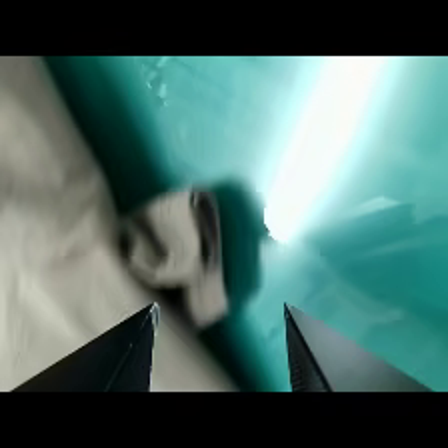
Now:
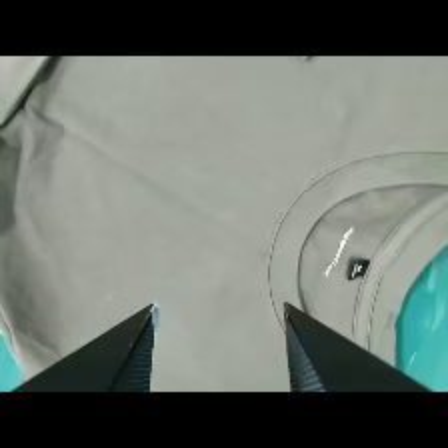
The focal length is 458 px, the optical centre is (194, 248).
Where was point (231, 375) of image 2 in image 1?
out of view
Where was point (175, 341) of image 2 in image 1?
out of view
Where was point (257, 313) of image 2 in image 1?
out of view
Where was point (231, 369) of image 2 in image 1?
out of view
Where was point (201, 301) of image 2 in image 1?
out of view
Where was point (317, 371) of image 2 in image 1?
on the gripper
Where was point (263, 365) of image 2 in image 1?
out of view
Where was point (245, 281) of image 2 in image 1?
out of view
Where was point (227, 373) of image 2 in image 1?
out of view
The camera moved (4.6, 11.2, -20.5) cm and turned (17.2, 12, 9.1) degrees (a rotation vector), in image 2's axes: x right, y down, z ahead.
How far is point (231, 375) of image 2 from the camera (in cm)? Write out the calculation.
Match in image 1: out of view, so can't triangulate
Depth ≈ 37.9 cm
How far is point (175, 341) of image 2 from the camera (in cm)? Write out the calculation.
Match in image 1: out of view, so can't triangulate
Depth ≈ 39.4 cm
